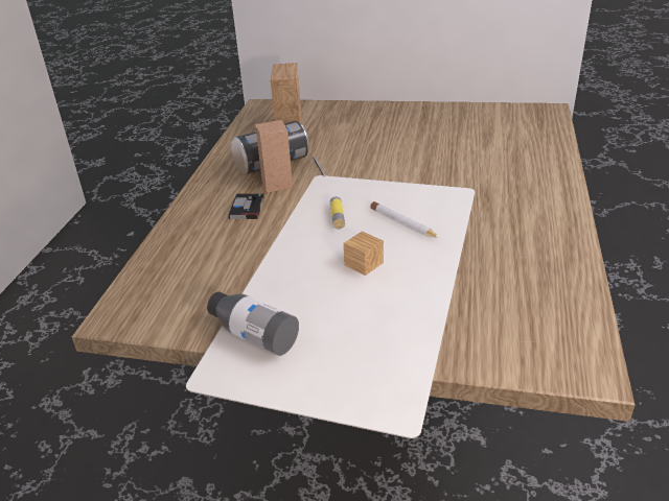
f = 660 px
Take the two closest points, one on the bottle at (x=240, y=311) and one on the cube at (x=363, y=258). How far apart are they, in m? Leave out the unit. 0.145
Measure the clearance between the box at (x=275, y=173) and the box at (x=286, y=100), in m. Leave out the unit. 0.132
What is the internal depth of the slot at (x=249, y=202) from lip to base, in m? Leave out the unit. 0.005
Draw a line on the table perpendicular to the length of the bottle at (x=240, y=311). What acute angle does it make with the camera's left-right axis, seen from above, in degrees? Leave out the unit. 54
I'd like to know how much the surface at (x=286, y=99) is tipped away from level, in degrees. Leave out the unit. 90
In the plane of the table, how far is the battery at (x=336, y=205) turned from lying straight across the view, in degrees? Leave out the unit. 86
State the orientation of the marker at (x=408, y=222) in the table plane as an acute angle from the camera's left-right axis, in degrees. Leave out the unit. 47
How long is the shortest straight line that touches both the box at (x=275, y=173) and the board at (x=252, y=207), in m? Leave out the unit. 0.015
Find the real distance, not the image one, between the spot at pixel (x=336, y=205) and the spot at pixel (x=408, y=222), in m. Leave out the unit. 0.112
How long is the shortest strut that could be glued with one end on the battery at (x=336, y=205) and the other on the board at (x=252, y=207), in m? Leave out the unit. 0.109
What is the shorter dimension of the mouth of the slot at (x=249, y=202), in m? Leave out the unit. 0.016
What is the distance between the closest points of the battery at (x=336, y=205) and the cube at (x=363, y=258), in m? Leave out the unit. 0.068
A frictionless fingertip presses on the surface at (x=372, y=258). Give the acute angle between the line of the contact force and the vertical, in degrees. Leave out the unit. 90
